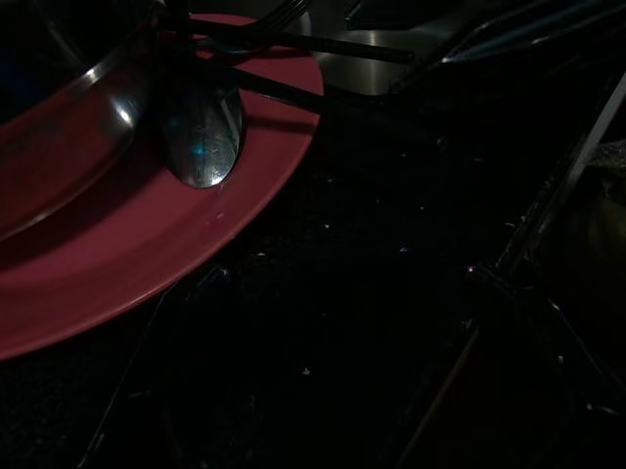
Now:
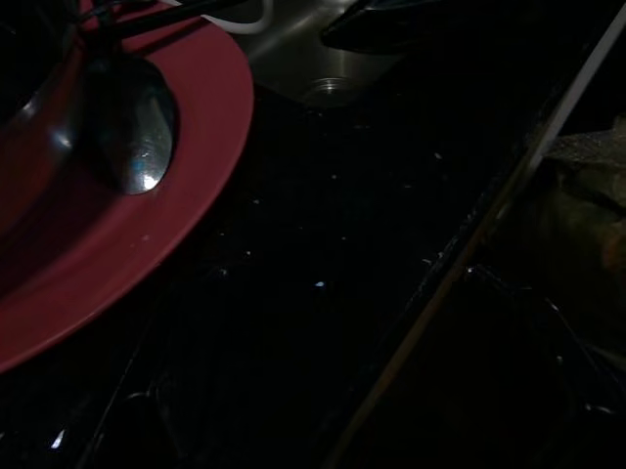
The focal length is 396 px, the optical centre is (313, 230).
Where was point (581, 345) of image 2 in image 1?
on the gripper
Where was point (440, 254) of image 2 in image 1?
[524, 215]
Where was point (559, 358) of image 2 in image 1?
on the gripper
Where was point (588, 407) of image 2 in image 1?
on the gripper
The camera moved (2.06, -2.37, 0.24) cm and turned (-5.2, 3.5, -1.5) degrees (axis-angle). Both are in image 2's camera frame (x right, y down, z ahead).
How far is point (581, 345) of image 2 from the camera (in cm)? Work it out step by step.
Match in image 1: it moves with the camera, so can't triangulate
Estimated depth ~ 7.5 cm
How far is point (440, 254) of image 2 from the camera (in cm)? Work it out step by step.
Match in image 1: (524, 215)
Lens distortion: small
Without the rotation = (524, 215) rotated by (5.2, -3.5, 1.5) degrees = (496, 185)
Shift in y = 185 - 254 = -69 px
Pixels from centre = 185 - 230 = -45 px
Depth = (focal length * move down - pixels from centre * move ahead) / shift = (396 * (-2.37) - (-45) * 0.24) / (-69) = (-938.52 - (-10.8)) / (-69) = -927.72 / (-69) = 13.4 cm
